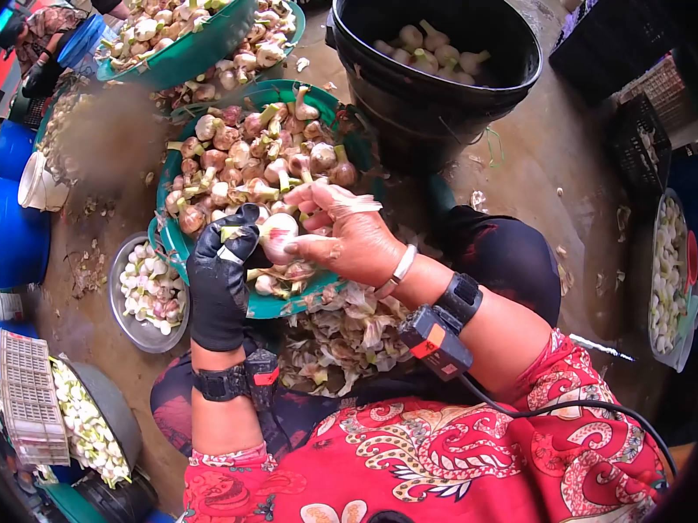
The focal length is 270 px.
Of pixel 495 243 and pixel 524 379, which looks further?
pixel 495 243

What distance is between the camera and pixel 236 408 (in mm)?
245

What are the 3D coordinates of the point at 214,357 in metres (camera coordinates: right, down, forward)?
(-0.137, 0.100, 0.238)

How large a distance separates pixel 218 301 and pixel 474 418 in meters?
0.26

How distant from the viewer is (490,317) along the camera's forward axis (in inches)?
8.34

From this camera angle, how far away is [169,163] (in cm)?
52.6

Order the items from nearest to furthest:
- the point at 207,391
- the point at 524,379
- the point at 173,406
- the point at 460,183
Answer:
1. the point at 524,379
2. the point at 207,391
3. the point at 173,406
4. the point at 460,183

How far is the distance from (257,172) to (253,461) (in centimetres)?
56.6

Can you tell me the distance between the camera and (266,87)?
0.52 m

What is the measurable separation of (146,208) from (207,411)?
799 mm

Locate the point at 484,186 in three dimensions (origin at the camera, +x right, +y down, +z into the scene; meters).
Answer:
(0.384, -0.207, 0.666)

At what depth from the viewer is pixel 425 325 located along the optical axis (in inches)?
7.64

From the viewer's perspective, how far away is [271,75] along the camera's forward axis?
64.8cm

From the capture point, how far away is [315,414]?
375 millimetres

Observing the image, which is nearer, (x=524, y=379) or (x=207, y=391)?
(x=524, y=379)

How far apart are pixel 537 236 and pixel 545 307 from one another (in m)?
0.09

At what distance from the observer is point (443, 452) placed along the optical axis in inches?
6.44

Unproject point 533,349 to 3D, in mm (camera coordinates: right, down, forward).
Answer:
(173, 83, 197)

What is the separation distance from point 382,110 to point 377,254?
0.990ft

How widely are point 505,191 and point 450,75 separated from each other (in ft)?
1.25

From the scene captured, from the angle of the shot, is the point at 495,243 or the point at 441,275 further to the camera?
the point at 495,243

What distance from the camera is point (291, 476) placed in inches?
6.95

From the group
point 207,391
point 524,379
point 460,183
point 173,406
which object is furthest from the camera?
point 460,183
